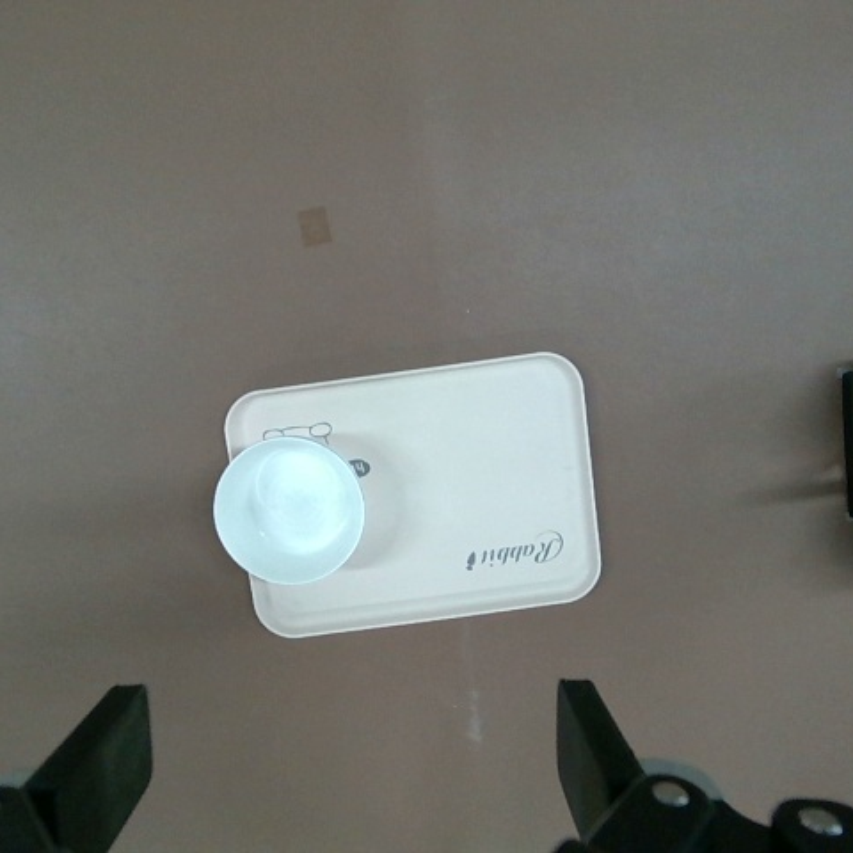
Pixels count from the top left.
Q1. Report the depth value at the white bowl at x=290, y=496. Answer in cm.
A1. Roughly 58.1 centimeters

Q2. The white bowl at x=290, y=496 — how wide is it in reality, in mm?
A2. Roughly 119 millimeters

